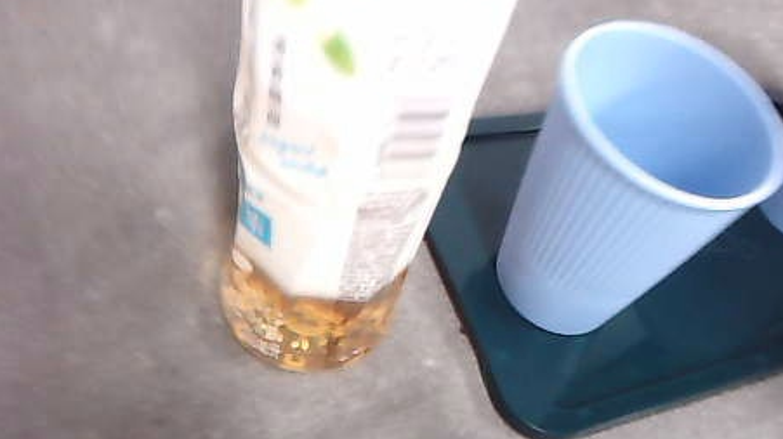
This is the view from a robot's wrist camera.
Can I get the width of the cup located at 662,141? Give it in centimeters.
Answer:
Approx. 7.5 centimeters
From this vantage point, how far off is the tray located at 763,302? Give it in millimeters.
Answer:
Approx. 399 millimeters
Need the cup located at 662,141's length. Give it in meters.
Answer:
Approx. 0.119 meters
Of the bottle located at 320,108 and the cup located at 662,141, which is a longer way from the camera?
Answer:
The cup
